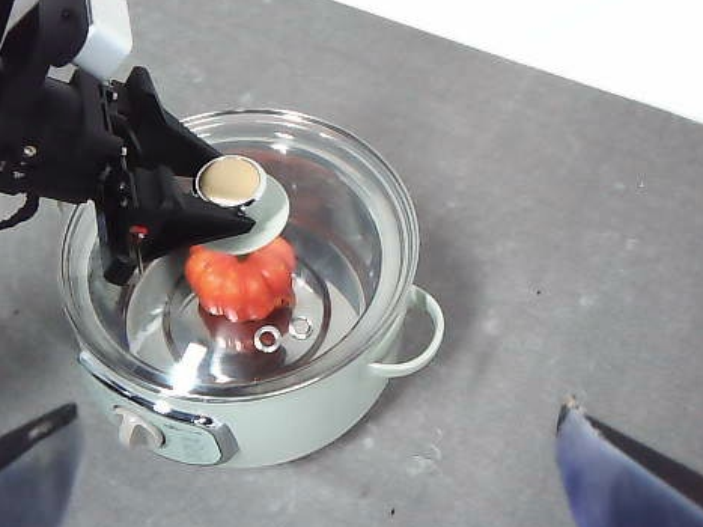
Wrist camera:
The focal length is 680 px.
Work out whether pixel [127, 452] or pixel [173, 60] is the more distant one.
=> Pixel [173, 60]
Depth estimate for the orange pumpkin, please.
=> 473 millimetres
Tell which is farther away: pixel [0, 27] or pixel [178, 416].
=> Pixel [178, 416]
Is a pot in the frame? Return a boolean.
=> True
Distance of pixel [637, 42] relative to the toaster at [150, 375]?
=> Toaster not visible
